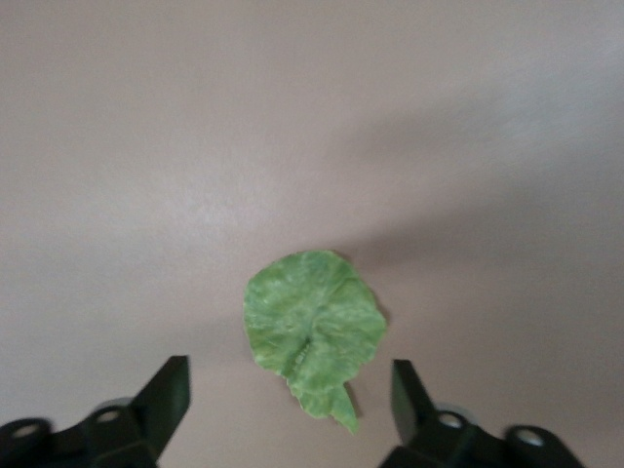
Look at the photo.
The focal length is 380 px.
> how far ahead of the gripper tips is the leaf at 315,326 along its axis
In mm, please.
130
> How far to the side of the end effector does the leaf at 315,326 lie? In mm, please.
right by 10
